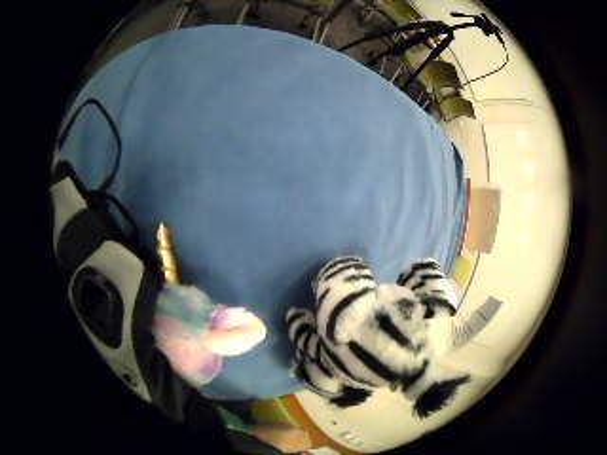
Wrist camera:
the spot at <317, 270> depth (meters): 0.11
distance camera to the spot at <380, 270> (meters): 0.14
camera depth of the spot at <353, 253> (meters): 0.12
